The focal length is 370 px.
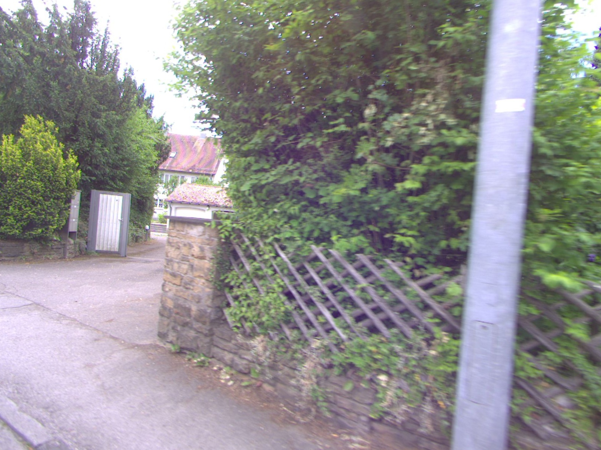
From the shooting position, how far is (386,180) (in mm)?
2912

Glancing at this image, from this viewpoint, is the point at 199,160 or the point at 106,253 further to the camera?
the point at 199,160

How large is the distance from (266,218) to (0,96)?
1126cm

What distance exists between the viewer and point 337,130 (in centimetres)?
276

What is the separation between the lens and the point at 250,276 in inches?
140

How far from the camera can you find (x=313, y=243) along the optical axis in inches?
128

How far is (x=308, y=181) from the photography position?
317cm

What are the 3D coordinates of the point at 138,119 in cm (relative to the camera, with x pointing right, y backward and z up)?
(-570, -1350, 358)

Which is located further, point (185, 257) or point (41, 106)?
point (41, 106)

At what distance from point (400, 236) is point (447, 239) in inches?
13.4

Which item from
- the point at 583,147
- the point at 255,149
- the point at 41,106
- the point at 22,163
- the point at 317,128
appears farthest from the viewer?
the point at 41,106

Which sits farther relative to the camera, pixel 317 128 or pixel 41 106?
pixel 41 106

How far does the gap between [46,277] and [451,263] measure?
7183 millimetres

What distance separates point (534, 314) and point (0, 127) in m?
12.3

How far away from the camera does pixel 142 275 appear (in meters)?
8.15

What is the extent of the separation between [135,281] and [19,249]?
2983mm

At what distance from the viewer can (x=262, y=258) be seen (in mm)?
3322

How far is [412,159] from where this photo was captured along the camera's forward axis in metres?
3.20

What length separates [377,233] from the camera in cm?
286

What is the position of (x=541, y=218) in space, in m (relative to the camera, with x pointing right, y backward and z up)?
(1.50, -2.25, 0.04)

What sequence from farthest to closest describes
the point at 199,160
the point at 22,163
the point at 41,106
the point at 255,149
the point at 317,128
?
the point at 199,160 → the point at 41,106 → the point at 22,163 → the point at 255,149 → the point at 317,128

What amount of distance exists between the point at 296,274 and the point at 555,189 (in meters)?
1.88

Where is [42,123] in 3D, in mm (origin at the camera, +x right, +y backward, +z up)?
(-6363, -9533, 2415)
